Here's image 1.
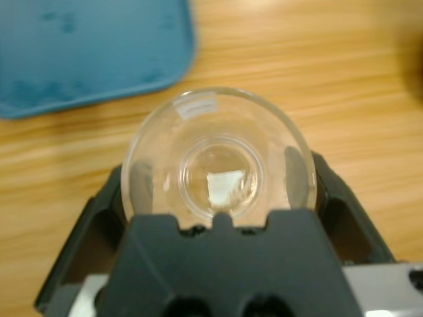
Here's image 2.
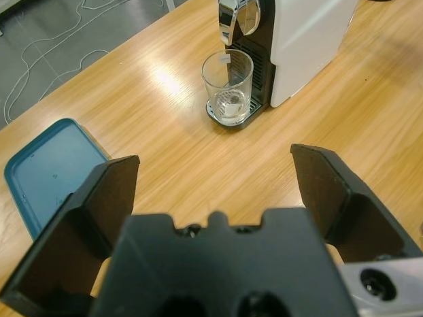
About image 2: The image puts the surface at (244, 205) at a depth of 303 millimeters.
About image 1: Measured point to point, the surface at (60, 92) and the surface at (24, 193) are 80 millimeters apart.
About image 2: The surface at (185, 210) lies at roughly 314 millimeters from the camera.
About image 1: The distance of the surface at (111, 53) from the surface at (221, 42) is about 85 millimeters.
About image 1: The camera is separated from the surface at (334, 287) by 39 millimeters.
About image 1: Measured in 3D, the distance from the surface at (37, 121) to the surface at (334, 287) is 201 millimeters.
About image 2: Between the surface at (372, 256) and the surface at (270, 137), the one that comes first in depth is the surface at (372, 256).
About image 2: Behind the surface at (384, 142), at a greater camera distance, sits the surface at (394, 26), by 110 millimeters.
